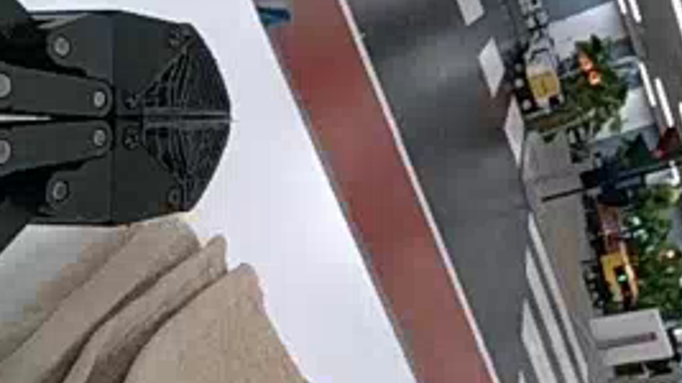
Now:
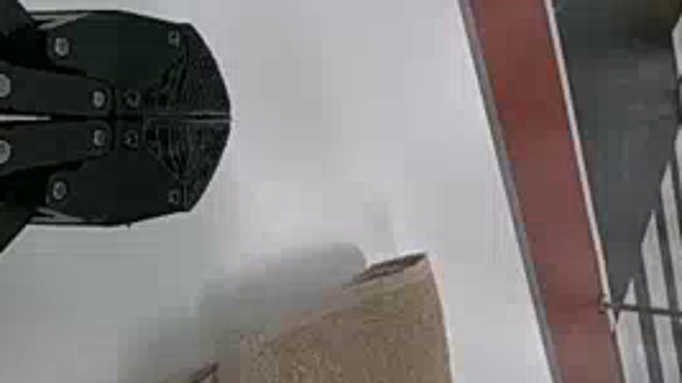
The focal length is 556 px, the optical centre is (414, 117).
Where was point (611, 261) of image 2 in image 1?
[497, 358]
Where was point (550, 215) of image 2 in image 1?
[429, 322]
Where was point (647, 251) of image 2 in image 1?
[528, 339]
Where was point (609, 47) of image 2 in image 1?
[451, 148]
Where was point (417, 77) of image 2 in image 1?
[260, 166]
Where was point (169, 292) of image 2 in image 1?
out of view
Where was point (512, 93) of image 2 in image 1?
[368, 204]
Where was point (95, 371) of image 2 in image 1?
out of view
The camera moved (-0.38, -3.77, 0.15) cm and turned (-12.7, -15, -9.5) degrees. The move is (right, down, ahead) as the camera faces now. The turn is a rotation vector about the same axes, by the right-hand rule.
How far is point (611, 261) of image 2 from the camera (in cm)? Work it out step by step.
In image 1: (497, 358)
Lens distortion: small
Corrected for the turn = (497, 358) rotated by (12.7, 15, 9.5) degrees = (611, 255)
Disparity in y = 255 − 261 = -6 px, too small to triangulate
Estimated depth ≈ 368.4 cm
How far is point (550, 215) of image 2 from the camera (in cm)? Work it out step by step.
In image 1: (429, 322)
Lens distortion: small
Corrected for the turn = (429, 322) rotated by (12.7, 15, 9.5) degrees = (550, 207)
Disparity in y = 207 − 215 = -8 px, too small to triangulate
Estimated depth ≈ 282.0 cm
